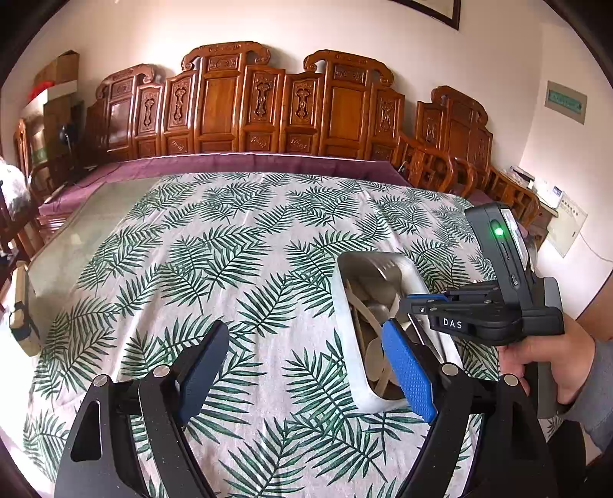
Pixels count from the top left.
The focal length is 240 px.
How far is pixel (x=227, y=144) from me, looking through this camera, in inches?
About 44.7 inches.

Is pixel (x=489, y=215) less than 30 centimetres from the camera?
yes

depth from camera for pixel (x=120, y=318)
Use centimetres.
24.8 centimetres.

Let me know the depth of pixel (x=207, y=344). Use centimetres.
9.3 centimetres from the camera.

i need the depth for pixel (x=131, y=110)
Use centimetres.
About 91.8 centimetres.

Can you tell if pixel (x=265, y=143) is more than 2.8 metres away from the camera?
no

